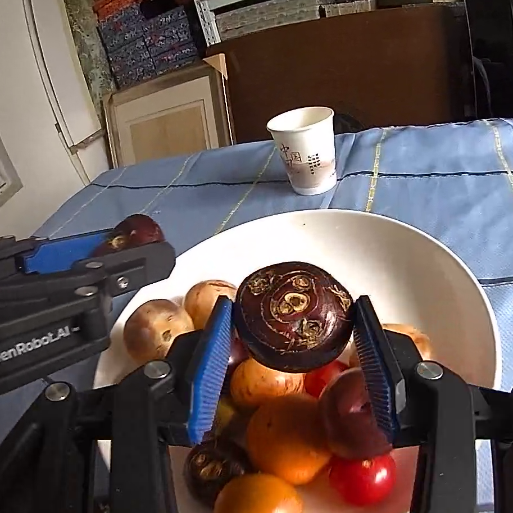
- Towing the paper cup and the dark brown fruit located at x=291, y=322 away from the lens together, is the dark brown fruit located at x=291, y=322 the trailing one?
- yes
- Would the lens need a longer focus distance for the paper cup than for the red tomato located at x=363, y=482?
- yes
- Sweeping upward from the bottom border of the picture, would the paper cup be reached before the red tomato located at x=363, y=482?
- no
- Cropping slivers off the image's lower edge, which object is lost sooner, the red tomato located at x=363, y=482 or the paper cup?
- the red tomato
